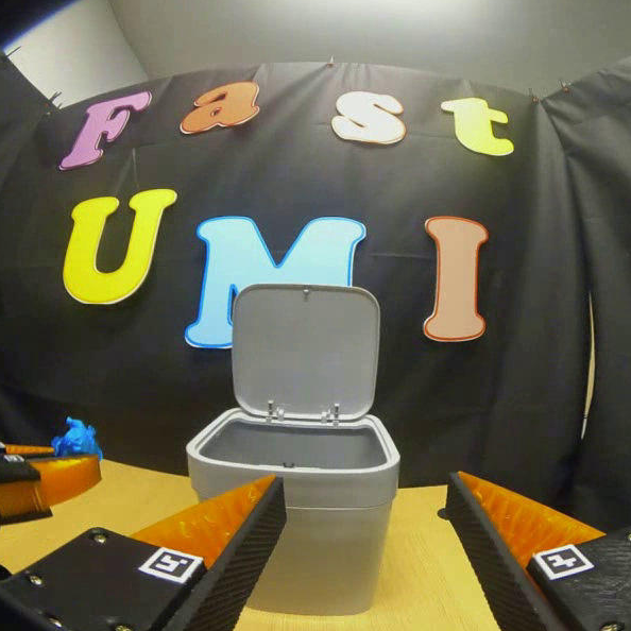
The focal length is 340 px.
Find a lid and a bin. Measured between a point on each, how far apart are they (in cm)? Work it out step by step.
Lid: at (305, 351), depth: about 42.9 cm
Bin: at (297, 517), depth: about 24.7 cm
Gap in the image plane: about 15.7 cm
Depth gap = 42.9 - 24.7 = 18.2 cm
Straight-line distance = sqrt(gap in the image plane^2 + depth gap^2) = sqrt(15.7^2 + 18.2^2) = 24.0 cm
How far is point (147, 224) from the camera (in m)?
0.584
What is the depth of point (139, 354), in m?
0.593
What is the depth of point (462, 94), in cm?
72.0
